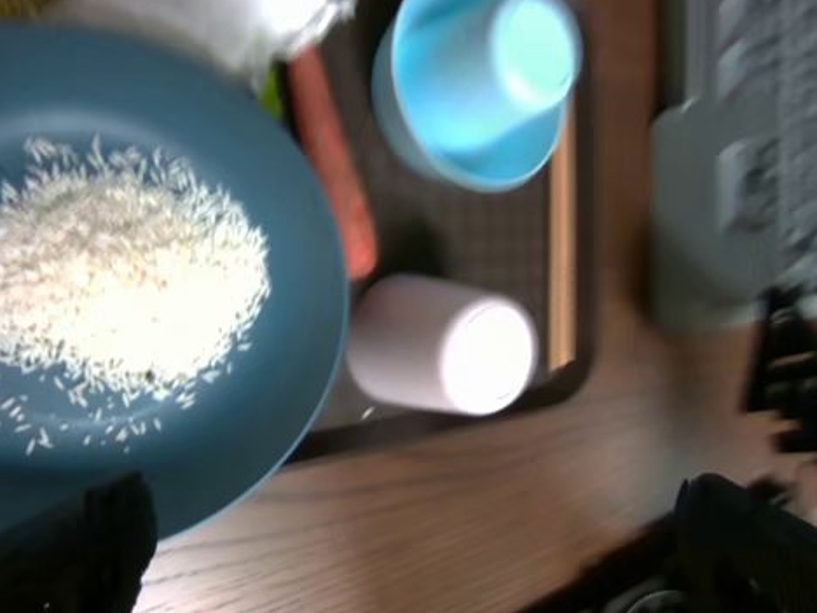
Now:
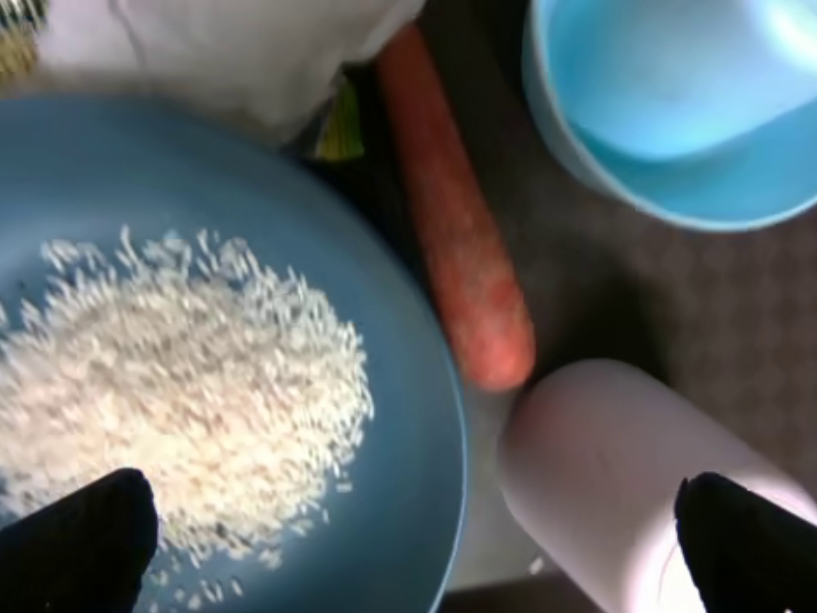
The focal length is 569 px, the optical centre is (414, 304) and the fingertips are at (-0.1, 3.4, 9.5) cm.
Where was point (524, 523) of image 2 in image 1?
[364, 379]
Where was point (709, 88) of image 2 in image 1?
[473, 103]
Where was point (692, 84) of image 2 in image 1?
[468, 99]
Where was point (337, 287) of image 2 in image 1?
[255, 199]
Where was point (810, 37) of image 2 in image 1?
[522, 84]
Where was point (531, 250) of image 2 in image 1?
[373, 197]
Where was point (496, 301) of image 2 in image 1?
[357, 218]
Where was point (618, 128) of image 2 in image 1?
[428, 124]
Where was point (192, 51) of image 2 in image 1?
[181, 17]
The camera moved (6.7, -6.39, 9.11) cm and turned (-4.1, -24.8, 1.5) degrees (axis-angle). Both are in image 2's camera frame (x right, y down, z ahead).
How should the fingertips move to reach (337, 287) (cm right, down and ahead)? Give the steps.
In image 1: (255, 199)
Lens distortion: small
With the camera's turn undone = (255, 199) rotated by (4.1, 24.8, -1.5) degrees = (502, 160)
Disparity in x = 502 - 337 = 165 px
Pixels from centre = 502 - 414 = 88 px
Depth = (focal length · move right - pixels from centre · move ahead) / disparity = (569 · 6.7 - 88 · 9.11) / 165 = (3812.3 - 801.68) / 165 = 3010.62 / 165 = 18.2 cm
Right of the camera = (x - centre x) · depth / focal length = (337 - 414) · 18.2 / 569 = -2.5 cm
Down from the camera = (y - centre y) · depth / focal length = (287 - 304) · 18.2 / 569 = -0.5 cm
Offset = (right, down, depth) - fingertips = (-2.5, -0.5, 18.2) - (-0.1, 3.4, 9.5) = (-2.4, -3.9, 8.7) cm
Between the fingers? no
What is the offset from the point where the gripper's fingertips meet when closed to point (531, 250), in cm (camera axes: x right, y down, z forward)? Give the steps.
In image 1: (373, 197)
Lens distortion: small
With the camera's turn undone = (373, 197) rotated by (4.1, 24.8, -1.5) degrees = (627, 143)
Disparity in y = 143 - 250 = -107 px
Pixels from centre = 143 - 304 = -161 px
Depth = (focal length · move down - pixels from centre · move ahead) / disparity = (569 · (-6.39) - (-161) · 9.11) / (-107) = (-3635.91 - (-1466.71)) / (-107) = -2169.2 / (-107) = 20.3 cm
Right of the camera = (x - centre x) · depth / focal length = (531 - 414) · 20.3 / 569 = 4.2 cm
Down from the camera = (y - centre y) · depth / focal length = (250 - 304) · 20.3 / 569 = -1.9 cm
Offset = (right, down, depth) - fingertips = (4.2, -1.9, 20.3) - (-0.1, 3.4, 9.5) = (4.3, -5.3, 10.8) cm
Between the fingers? no
